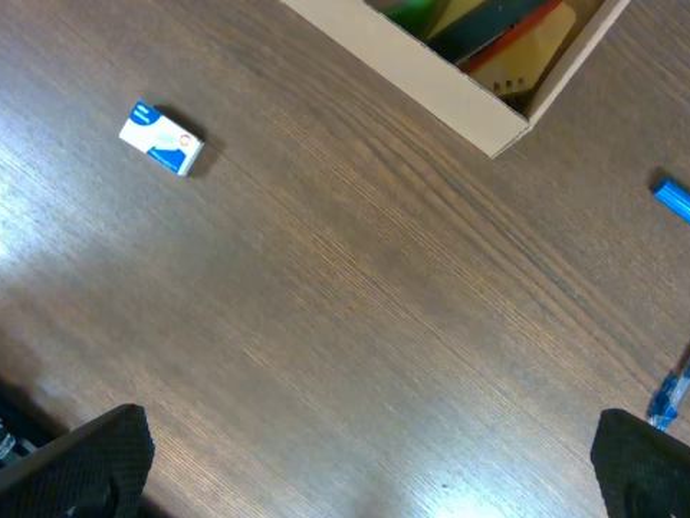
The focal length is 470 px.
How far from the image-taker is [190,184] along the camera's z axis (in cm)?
35.6

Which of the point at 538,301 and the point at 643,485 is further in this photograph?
the point at 538,301

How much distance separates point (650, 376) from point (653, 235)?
4.07 inches

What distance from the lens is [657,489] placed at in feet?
0.237

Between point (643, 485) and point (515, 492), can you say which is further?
point (515, 492)

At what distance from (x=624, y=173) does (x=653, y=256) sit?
0.064m

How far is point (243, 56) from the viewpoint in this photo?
1.135 feet

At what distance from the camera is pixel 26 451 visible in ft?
1.185

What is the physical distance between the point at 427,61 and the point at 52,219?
30.6cm

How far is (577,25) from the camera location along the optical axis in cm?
31.0

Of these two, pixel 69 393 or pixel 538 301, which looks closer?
pixel 538 301

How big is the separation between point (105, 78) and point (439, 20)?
0.250m

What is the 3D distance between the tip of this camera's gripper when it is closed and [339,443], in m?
0.281

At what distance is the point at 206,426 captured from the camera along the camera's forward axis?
0.366 metres

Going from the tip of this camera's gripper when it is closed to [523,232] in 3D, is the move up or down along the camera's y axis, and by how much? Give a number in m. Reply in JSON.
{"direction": "up", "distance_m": 0.054}

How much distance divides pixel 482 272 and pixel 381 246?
76 mm

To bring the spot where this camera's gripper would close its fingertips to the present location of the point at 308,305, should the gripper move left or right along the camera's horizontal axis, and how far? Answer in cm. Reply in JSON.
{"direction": "left", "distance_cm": 3.2}

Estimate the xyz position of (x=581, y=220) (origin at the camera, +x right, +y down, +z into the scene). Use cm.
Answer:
(17.1, -2.7, 32.6)

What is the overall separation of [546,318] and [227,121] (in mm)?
276

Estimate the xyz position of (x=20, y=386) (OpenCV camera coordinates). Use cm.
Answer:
(-25.5, 10.0, 38.1)

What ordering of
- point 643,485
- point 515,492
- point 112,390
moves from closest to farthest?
1. point 643,485
2. point 515,492
3. point 112,390

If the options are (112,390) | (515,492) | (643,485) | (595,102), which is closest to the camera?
(643,485)

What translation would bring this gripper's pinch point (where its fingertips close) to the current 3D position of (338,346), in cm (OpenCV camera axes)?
(-1.0, 3.1, 25.6)

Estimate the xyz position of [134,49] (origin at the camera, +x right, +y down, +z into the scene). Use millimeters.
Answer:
(-156, -156, 355)

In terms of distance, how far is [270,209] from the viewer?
0.350m

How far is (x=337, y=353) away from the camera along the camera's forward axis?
1.152 feet

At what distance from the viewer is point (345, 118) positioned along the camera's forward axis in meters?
0.340
